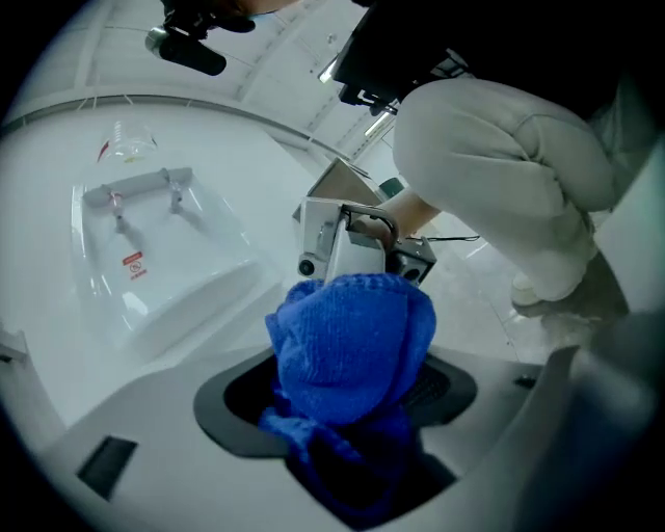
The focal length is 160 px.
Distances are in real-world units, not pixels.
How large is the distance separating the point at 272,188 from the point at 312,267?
3.590 ft

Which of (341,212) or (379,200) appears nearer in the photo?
(341,212)

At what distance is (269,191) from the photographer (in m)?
0.97

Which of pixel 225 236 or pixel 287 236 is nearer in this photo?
pixel 225 236

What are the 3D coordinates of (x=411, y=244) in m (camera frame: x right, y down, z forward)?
(0.082, -0.021, 0.154)

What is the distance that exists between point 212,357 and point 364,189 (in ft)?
2.83

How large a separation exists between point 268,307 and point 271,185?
1.06 metres

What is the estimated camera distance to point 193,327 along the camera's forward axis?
5.67 inches

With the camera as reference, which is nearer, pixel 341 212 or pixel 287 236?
pixel 341 212

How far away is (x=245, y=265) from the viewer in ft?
0.72

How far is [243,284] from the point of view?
0.21 m

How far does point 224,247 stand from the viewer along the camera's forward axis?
9.96 inches

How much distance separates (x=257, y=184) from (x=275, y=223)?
1.212ft

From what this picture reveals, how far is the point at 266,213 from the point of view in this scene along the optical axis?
84.5 cm

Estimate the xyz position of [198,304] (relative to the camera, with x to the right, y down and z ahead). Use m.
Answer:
(-0.161, 0.048, 0.150)

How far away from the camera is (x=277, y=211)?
3.014 ft

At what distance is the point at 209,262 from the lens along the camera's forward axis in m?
0.22

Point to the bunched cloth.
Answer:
(353, 342)
